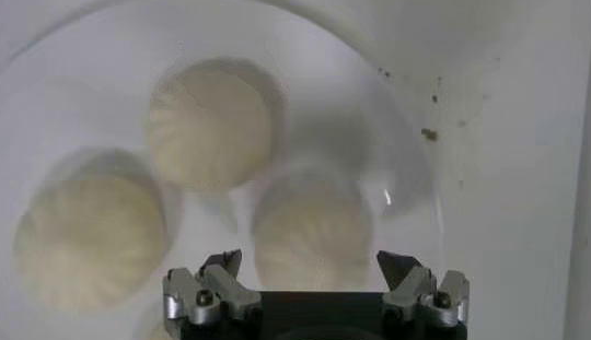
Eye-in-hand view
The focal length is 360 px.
What's the depth to the spot at pixel (169, 110)? Tell me briefly. 23.9 cm, roughly.
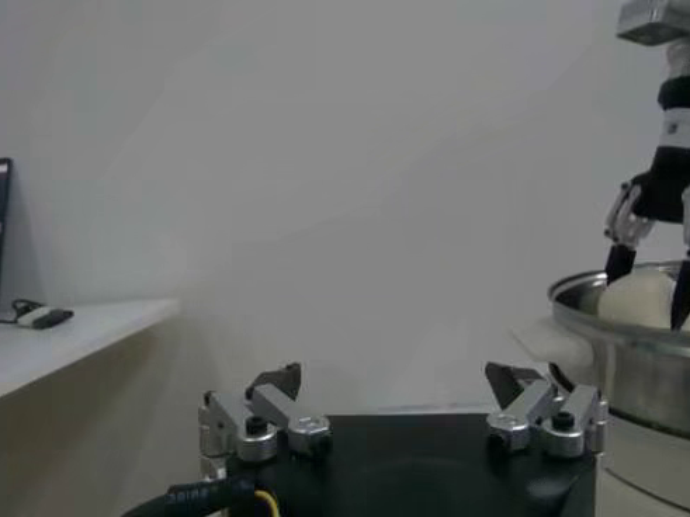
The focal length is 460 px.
What's the depth to the spot at pixel (491, 335)? Tell me briefly. 68.1 cm, roughly.
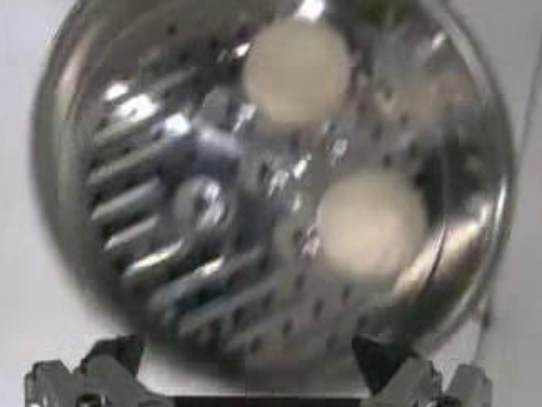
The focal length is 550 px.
What's the depth to the spot at pixel (55, 199)? Tell me briefly. 30.7 cm, roughly.
